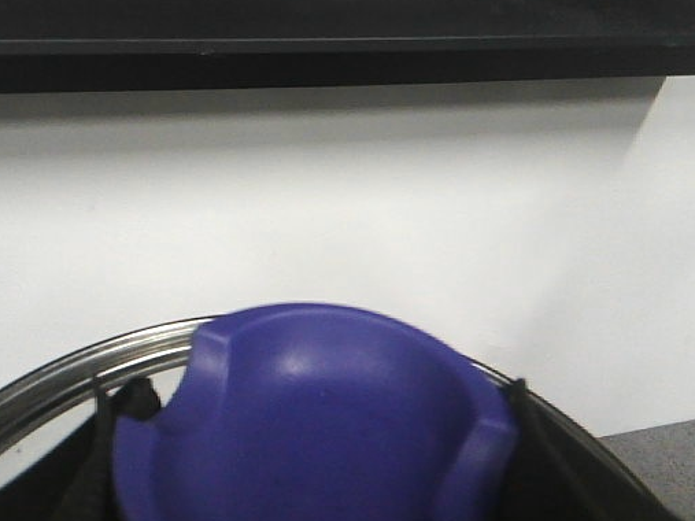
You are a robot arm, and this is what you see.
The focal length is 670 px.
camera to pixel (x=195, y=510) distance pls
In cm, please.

Pixel (x=195, y=510) sits about 9.5 cm away.

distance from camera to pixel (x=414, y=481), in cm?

10.7 cm.

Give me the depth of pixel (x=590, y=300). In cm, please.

50.3 cm or so.

